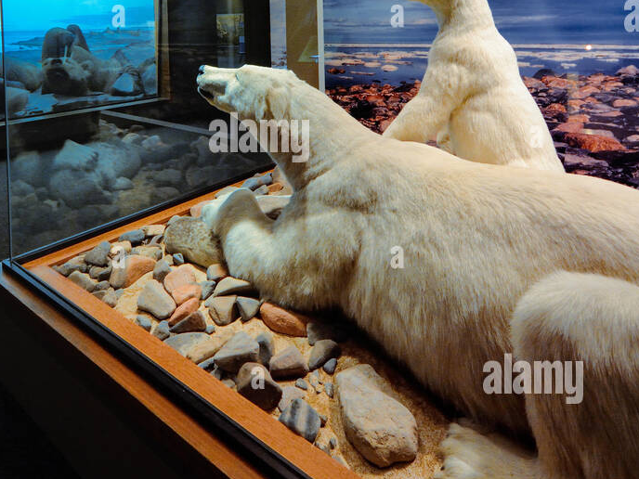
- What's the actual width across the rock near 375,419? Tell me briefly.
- Maybe 0.5 ft.
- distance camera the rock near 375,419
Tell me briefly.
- I'd estimate 4.9 ft.
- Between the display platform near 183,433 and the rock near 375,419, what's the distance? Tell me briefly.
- Around 1.7 ft.
